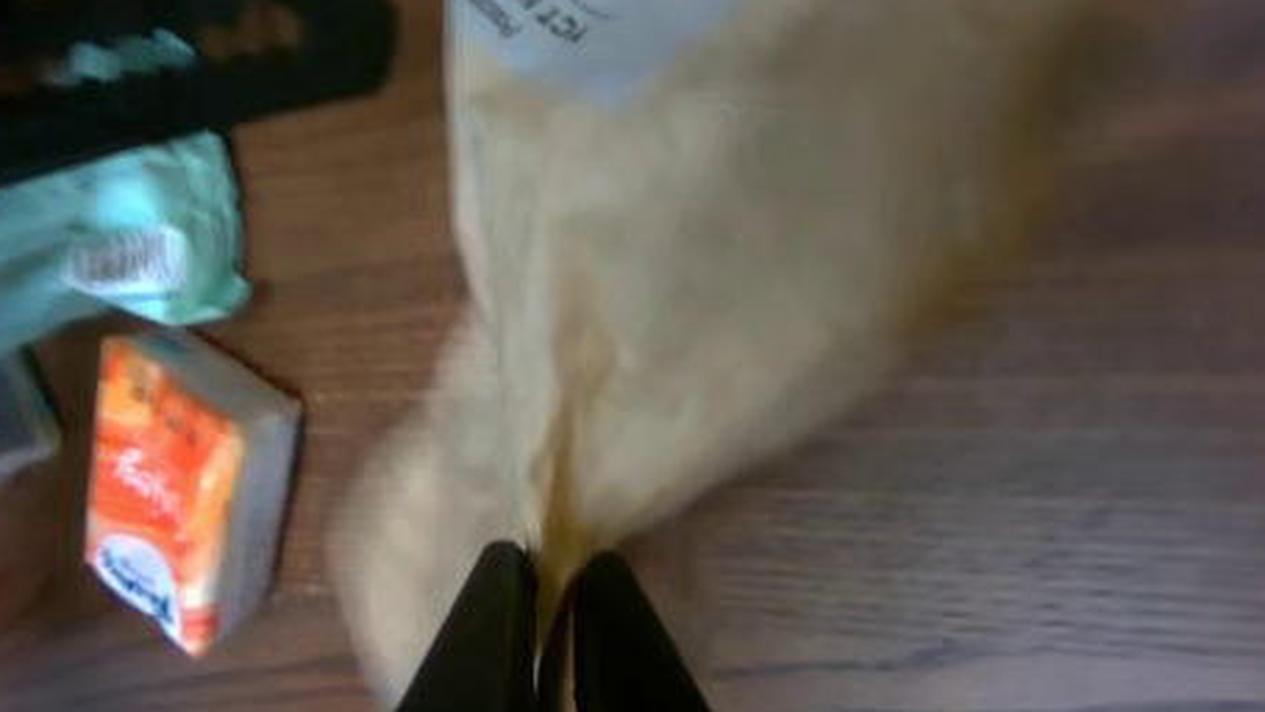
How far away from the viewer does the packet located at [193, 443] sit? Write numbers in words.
twenty-two centimetres
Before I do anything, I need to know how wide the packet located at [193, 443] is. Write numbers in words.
five centimetres
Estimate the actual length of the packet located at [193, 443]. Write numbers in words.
eight centimetres
